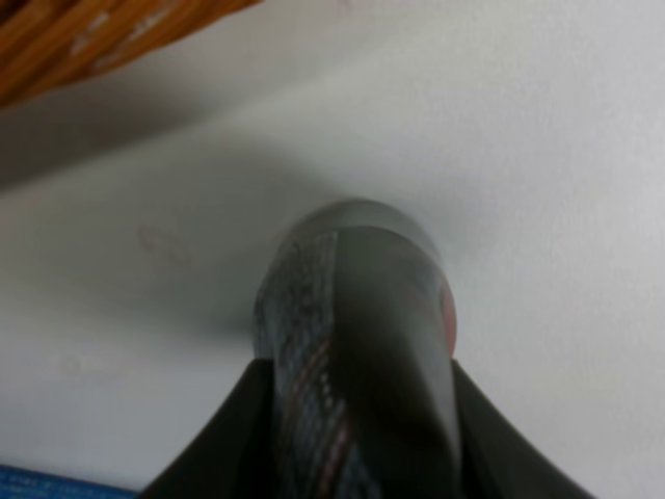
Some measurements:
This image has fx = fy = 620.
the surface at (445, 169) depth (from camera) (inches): 6.5
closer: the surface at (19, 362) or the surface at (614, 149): surface at (614, 149)
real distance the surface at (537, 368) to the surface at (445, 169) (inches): 2.5
